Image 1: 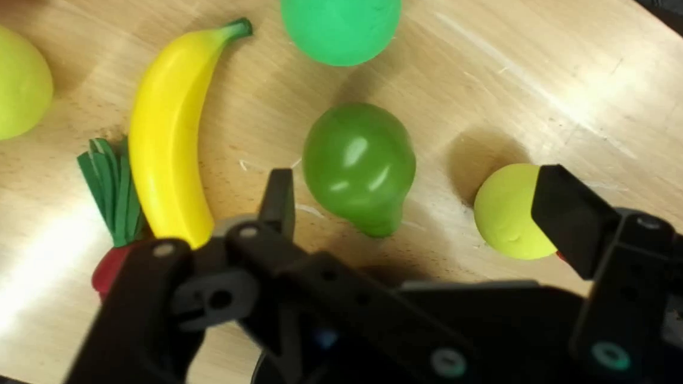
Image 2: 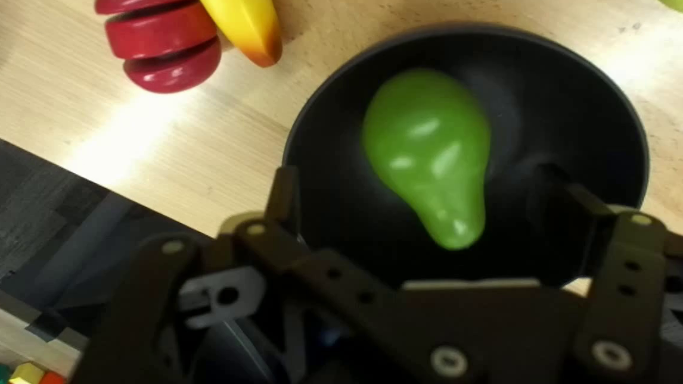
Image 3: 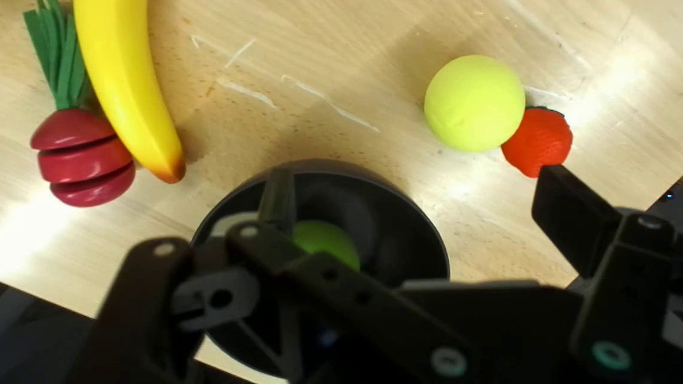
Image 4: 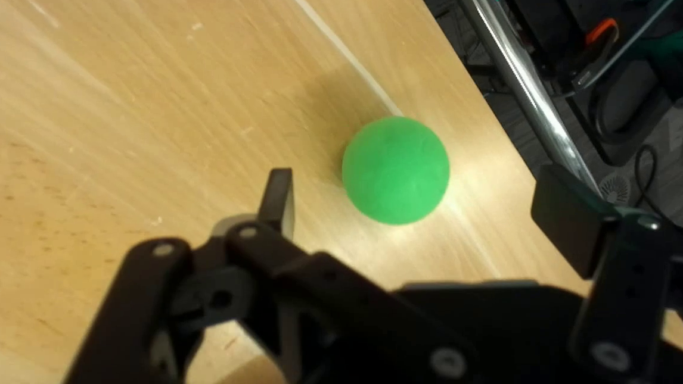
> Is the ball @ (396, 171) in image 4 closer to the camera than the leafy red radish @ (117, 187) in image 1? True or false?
True
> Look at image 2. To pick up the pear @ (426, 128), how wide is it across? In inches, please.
Roughly 2.3 inches
